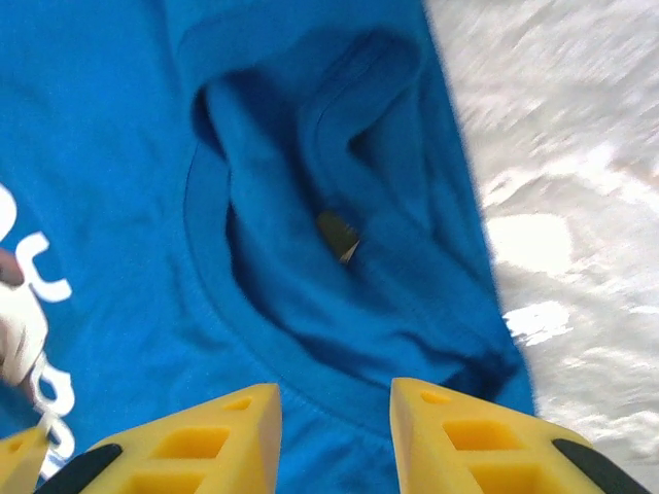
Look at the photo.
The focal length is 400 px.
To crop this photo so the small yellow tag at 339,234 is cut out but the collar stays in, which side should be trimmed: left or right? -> Right
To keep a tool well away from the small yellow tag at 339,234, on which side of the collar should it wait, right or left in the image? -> Left
